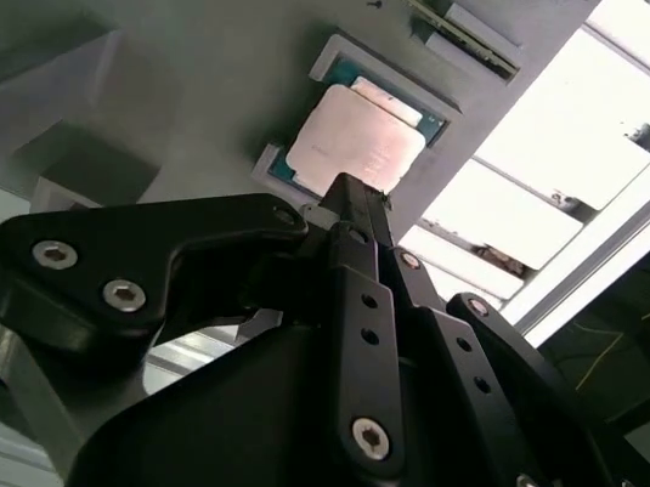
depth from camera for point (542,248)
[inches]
9.1

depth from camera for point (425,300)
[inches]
4.6

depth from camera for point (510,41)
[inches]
6.7

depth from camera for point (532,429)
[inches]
3.9

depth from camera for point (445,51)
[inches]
6.0

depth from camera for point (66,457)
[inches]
2.5

